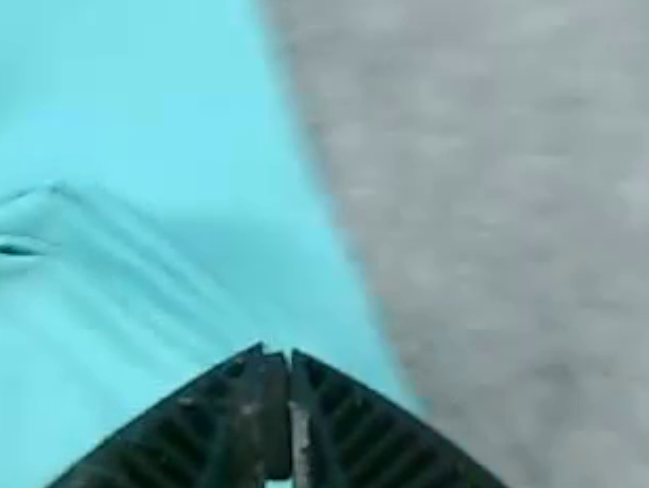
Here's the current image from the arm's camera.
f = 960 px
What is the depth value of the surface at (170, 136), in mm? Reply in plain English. Relative to the camera, the surface at (170, 136) sits at a depth of 223mm.
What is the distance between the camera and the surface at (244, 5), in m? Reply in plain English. From the lens, the surface at (244, 5) is about 0.222m away.
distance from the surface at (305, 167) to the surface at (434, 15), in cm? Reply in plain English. The vector from the surface at (305, 167) to the surface at (434, 15) has a length of 5.0cm.
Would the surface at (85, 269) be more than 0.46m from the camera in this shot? no
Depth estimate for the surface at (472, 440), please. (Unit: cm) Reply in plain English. Relative to the camera, the surface at (472, 440) sits at a depth of 27.6cm.
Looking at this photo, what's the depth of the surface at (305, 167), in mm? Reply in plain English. The depth of the surface at (305, 167) is 236mm.
